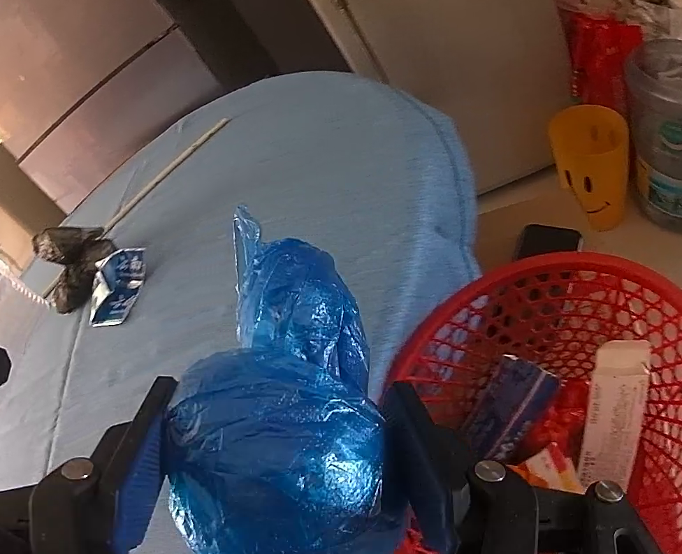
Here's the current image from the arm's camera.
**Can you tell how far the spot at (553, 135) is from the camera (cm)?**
81.2 centimeters.

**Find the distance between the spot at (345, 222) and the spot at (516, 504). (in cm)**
27.4 centimeters.

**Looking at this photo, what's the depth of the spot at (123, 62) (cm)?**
71.0 centimeters.

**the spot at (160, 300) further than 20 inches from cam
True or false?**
False.

